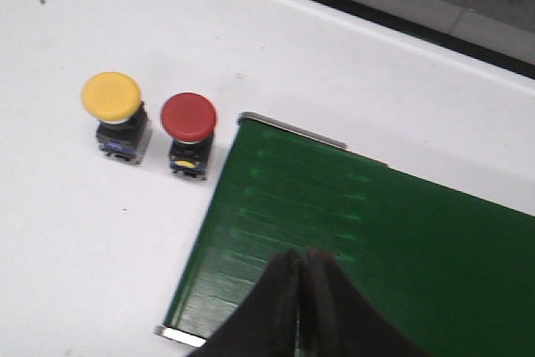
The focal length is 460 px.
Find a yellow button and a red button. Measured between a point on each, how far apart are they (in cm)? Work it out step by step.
Yellow button: at (111, 95), depth ≈ 31.1 cm
Red button: at (188, 115), depth ≈ 31.5 cm
Offset across the image ≈ 5.3 cm
Depth offset = 31.5 - 31.1 = 0.4 cm
Distance = sqrt(offset across the image^2 + depth offset^2) = sqrt(5.3^2 + 0.4^2) = 5.3 cm
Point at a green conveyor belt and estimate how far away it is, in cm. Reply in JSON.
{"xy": [490, 286], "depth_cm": 31.1}
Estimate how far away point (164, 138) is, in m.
0.385
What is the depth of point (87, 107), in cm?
30.6
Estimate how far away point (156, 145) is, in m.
0.381
